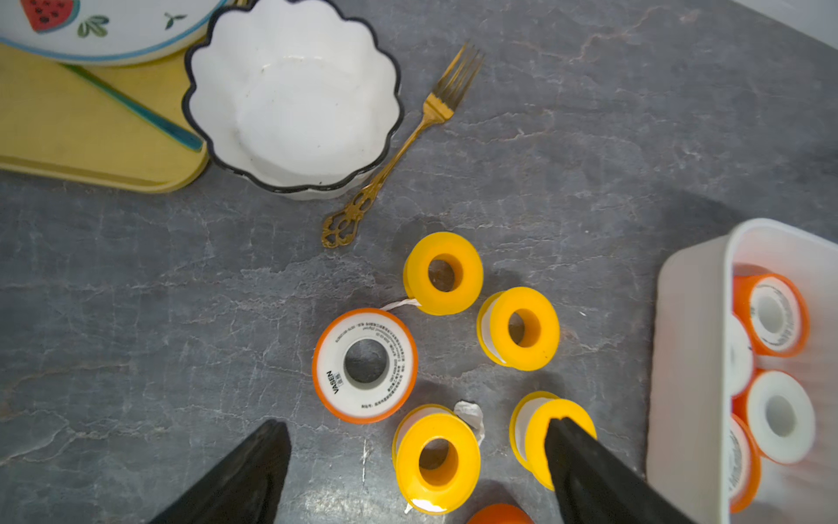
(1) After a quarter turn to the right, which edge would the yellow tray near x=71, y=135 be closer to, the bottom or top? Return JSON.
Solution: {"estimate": "top"}
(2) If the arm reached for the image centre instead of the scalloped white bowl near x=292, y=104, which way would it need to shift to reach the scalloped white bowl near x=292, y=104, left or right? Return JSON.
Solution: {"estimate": "left"}
